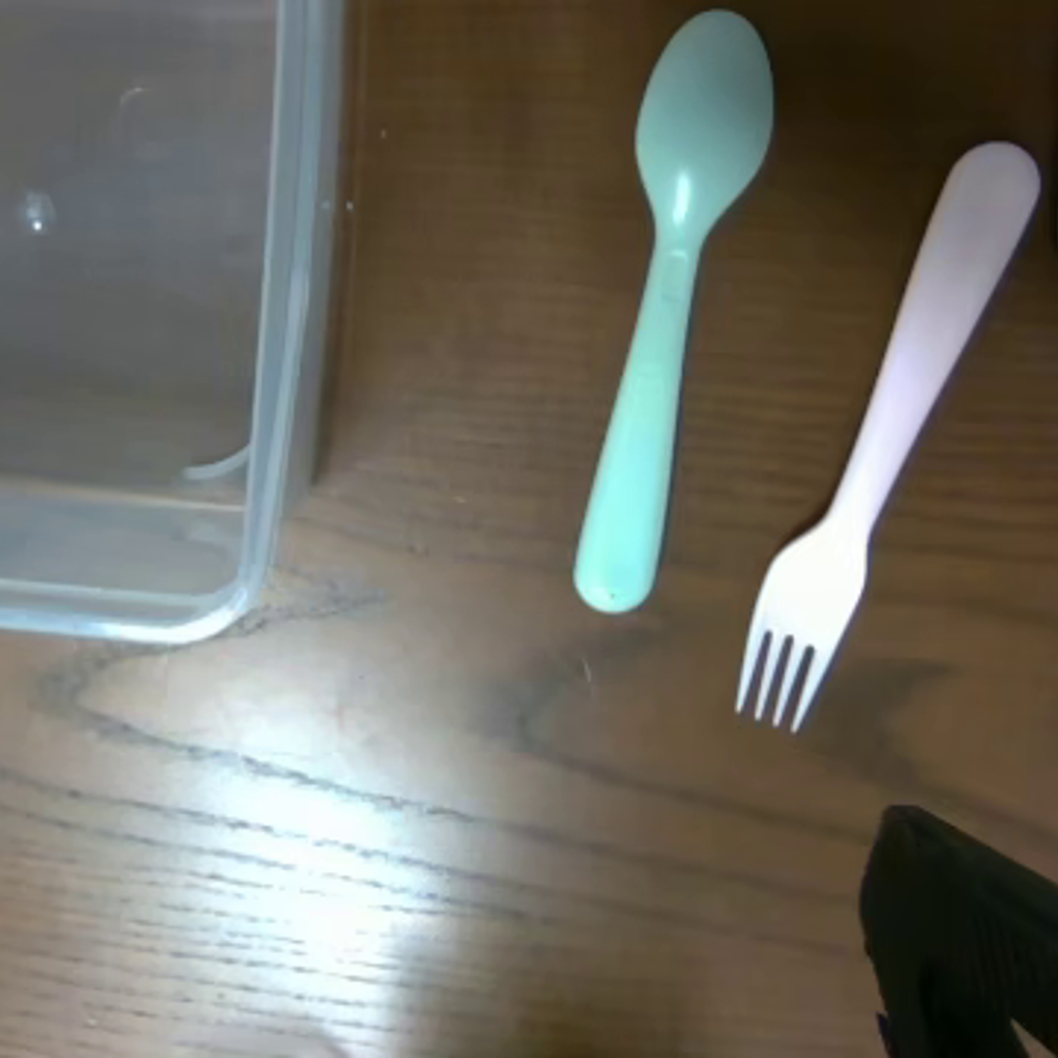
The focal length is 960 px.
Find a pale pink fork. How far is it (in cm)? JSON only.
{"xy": [803, 603], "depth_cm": 26.2}
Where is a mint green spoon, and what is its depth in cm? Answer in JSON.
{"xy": [706, 119], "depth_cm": 24.1}
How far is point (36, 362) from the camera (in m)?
0.28
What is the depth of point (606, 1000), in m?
0.29
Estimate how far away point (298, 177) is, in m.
0.26
